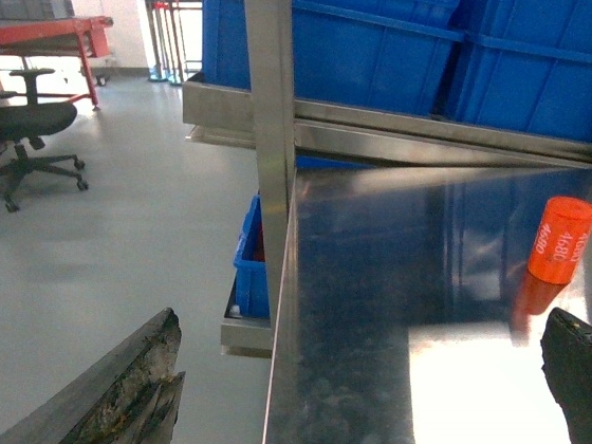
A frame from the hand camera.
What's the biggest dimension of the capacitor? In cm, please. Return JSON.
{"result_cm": 9.4}
